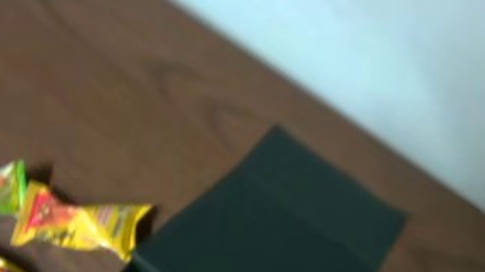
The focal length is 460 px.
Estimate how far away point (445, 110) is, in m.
0.515
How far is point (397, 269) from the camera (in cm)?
51.9
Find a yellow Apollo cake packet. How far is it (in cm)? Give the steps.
Location: (94, 226)
Opposite edges: (20, 212), (134, 235)
Size in pixels = √((134 − 20)² + (235 − 212)²) = 116 px
Actual size ≈ 11.1 cm
Distance = focal length × actual size ÷ size in pixels = 460 × 11.1 ÷ 116 = 44.0 cm
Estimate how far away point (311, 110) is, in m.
0.591
